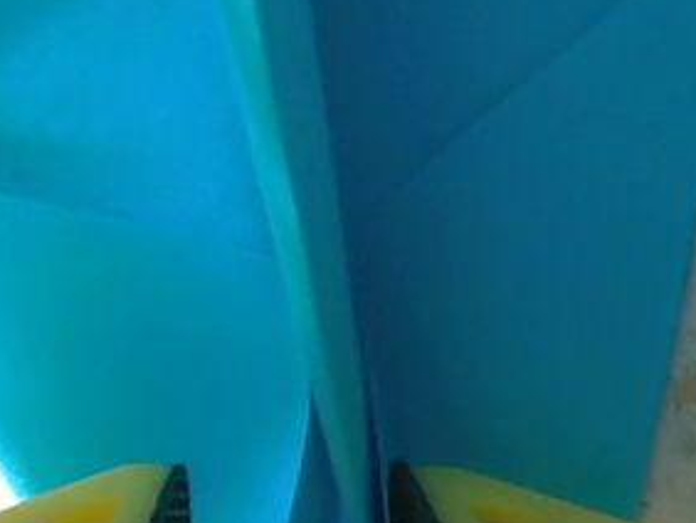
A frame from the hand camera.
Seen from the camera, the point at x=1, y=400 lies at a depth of 11.4 cm.
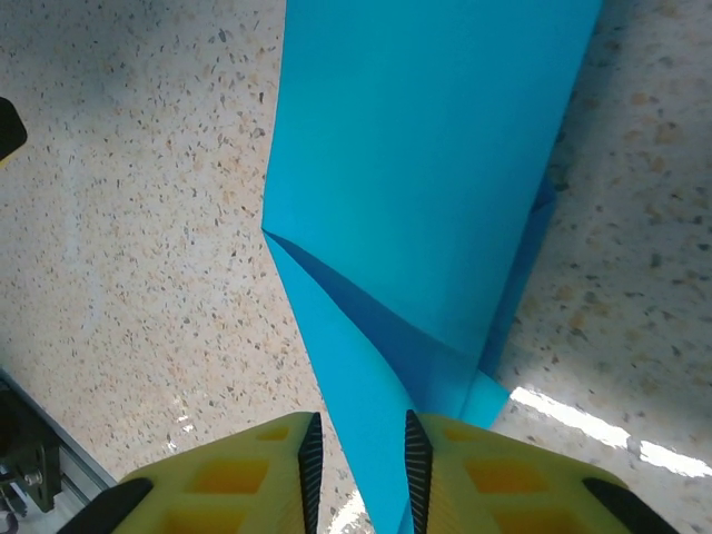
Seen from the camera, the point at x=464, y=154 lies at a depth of 11.5 cm.
